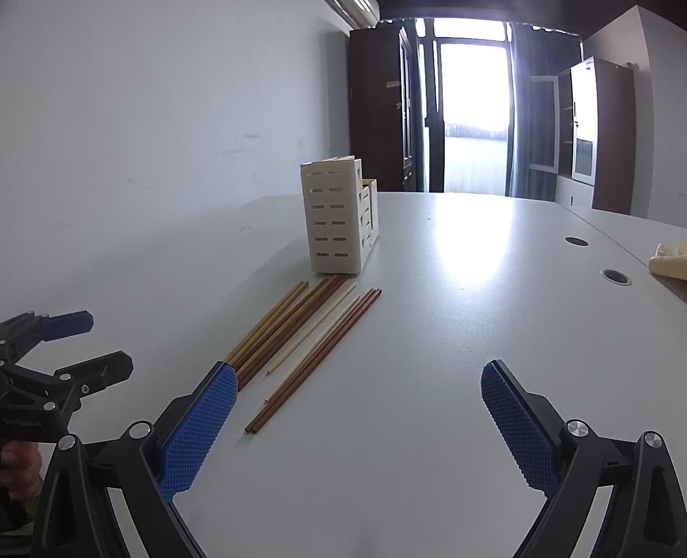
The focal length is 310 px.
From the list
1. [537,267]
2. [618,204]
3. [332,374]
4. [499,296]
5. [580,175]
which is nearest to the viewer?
[332,374]

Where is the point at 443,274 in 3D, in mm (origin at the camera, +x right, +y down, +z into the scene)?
(145, -7, 431)

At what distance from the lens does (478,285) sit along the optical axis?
391 mm

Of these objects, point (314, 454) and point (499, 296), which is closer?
point (314, 454)

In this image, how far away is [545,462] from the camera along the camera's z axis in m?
0.057

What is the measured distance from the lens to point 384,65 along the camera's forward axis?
6.199ft

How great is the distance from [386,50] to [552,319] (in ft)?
7.652

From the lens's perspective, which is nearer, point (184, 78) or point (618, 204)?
point (184, 78)

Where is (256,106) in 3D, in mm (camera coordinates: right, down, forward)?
(-376, -725, 1113)

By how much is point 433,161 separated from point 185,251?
2.984m

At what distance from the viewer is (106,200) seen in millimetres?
581

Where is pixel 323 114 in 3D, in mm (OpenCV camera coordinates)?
(-138, -1032, 1731)

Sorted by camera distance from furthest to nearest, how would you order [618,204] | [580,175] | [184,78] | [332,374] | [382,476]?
1. [580,175]
2. [618,204]
3. [184,78]
4. [332,374]
5. [382,476]

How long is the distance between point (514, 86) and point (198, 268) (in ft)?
10.484

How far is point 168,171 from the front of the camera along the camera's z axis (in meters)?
0.765

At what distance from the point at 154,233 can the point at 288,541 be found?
2.797ft

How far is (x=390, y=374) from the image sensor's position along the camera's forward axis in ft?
0.850

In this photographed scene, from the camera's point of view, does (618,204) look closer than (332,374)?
No

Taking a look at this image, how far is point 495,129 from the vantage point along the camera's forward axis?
2.692 m

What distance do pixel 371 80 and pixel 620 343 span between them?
2348 millimetres

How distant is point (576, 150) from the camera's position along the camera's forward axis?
1.789 m

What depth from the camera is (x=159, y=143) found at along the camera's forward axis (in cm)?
70.8

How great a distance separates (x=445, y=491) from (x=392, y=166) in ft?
7.615
